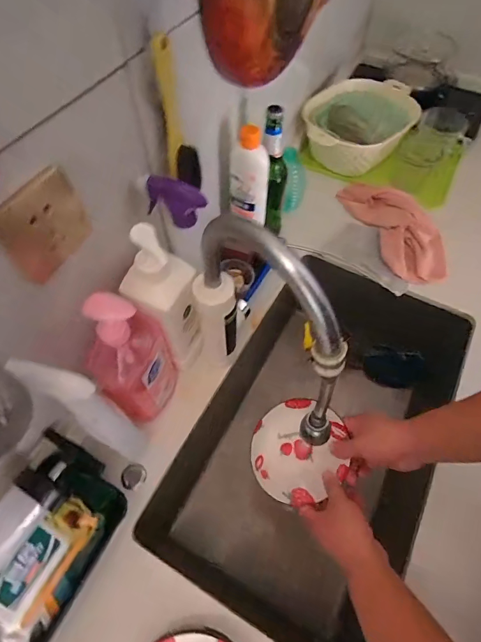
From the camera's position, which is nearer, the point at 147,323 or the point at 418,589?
the point at 147,323

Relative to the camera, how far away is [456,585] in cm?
66.4

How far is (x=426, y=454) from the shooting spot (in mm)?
494

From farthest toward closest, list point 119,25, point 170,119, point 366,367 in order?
point 366,367
point 170,119
point 119,25

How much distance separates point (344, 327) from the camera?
33.52 inches

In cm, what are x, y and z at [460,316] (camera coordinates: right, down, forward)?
(41.6, -0.9, 70.3)

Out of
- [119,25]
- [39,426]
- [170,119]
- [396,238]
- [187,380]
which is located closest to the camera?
[119,25]

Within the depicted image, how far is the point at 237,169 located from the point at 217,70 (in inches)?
5.54

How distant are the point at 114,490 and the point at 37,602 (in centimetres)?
14.0

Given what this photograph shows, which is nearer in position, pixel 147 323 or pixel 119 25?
pixel 119 25

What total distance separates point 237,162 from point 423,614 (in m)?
0.623

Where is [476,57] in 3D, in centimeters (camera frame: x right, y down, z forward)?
(61.7, -68.9, 97.2)

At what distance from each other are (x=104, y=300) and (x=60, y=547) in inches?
12.82

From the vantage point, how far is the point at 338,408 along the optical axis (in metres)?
0.925

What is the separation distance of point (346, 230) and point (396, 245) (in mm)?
105

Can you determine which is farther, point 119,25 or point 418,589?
point 418,589

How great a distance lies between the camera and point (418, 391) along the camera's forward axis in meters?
0.832

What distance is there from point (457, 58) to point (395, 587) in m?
1.204

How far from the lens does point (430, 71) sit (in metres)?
1.038

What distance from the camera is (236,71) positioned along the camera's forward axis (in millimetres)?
505

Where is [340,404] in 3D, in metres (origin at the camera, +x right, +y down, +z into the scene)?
(0.247, 0.208, 0.923)

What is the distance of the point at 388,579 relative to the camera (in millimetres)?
415

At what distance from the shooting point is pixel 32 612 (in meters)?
0.436
